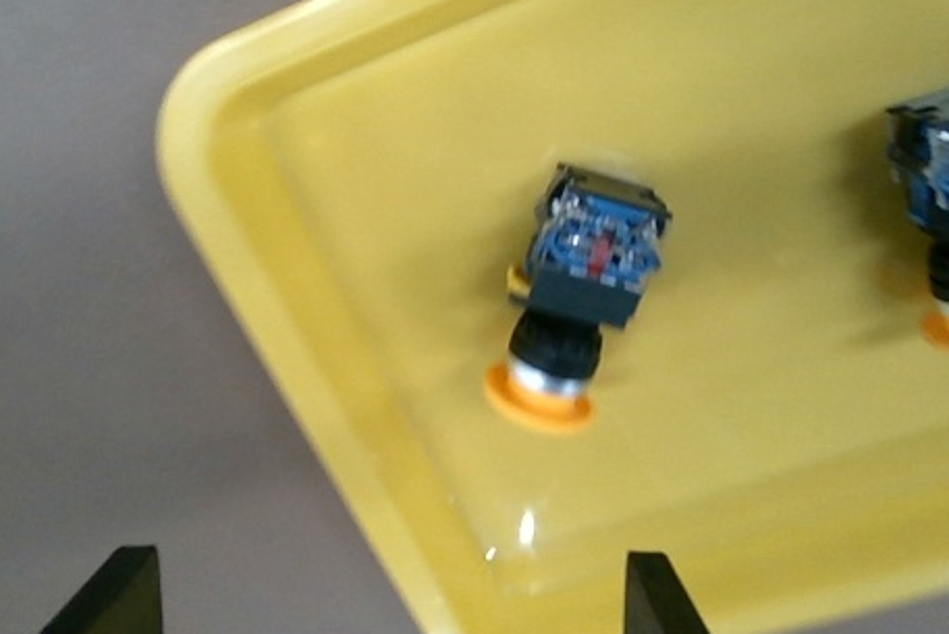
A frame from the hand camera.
fingers to the yellow tray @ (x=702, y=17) forward along the gripper's axis:
87 mm
the yellow tray offset above or below gripper aim (wrist camera):
Up by 128 mm
hand lateral shift for the yellow tray:
Right by 84 mm
